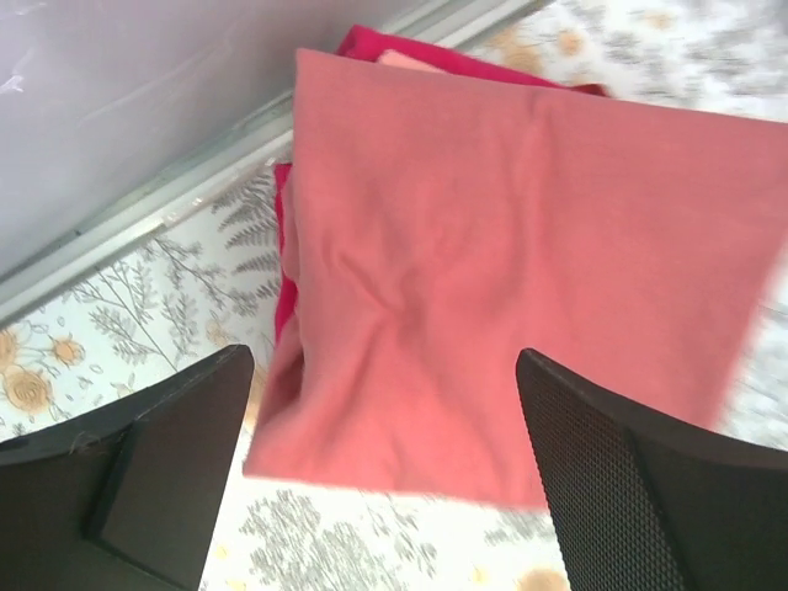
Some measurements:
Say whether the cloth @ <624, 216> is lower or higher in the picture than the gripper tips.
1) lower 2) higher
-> 2
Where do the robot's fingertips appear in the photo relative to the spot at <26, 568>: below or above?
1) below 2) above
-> 2
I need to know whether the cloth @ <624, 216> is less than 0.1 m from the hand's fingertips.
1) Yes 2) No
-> 2
